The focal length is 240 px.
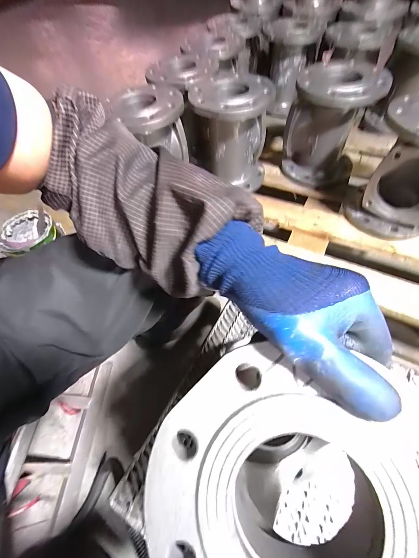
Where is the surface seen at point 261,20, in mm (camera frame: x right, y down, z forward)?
(170, -841, 785)

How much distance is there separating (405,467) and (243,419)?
95mm

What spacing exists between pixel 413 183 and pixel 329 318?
2.006ft

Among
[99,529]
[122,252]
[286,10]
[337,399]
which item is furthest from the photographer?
[286,10]

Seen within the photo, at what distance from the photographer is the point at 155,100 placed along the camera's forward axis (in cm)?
54.5

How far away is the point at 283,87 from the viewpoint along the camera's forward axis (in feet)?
2.771

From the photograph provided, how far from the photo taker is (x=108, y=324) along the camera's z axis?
0.956 ft

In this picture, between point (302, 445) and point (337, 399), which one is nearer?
point (337, 399)

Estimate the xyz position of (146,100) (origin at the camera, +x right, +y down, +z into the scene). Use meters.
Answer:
(-0.148, -0.420, 0.568)

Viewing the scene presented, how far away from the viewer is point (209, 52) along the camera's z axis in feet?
2.170

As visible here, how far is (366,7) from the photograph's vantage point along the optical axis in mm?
732

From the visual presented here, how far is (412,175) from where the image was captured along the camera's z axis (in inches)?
21.11

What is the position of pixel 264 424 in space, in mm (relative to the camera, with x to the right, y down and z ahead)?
(35, 93, 155)

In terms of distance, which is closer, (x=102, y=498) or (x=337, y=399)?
(x=337, y=399)

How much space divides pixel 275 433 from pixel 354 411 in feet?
0.160

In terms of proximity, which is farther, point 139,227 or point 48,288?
point 48,288

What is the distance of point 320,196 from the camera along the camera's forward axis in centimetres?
66.1

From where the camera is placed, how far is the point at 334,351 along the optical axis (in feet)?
0.436

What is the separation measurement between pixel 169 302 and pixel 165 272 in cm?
9.8

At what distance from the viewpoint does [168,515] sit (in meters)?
0.152

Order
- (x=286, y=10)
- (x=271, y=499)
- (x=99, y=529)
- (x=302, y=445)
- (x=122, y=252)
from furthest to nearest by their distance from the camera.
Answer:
(x=286, y=10) > (x=99, y=529) > (x=302, y=445) > (x=271, y=499) > (x=122, y=252)

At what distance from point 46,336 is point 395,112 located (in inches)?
26.02

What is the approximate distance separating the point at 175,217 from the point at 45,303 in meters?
0.191
